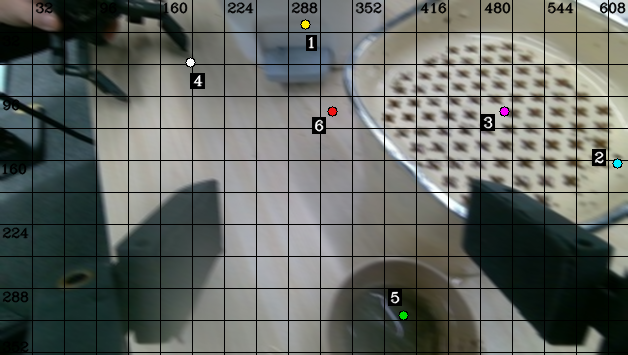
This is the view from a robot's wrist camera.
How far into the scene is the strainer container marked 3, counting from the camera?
About 7.0 in
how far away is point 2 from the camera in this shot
About 6.1 in
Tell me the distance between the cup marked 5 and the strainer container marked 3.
About 5.2 in
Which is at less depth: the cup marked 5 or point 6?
The cup marked 5
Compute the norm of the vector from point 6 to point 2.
About 8.6 in
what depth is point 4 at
About 15.2 in
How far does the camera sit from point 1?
About 11.8 in
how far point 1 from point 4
About 6.5 in
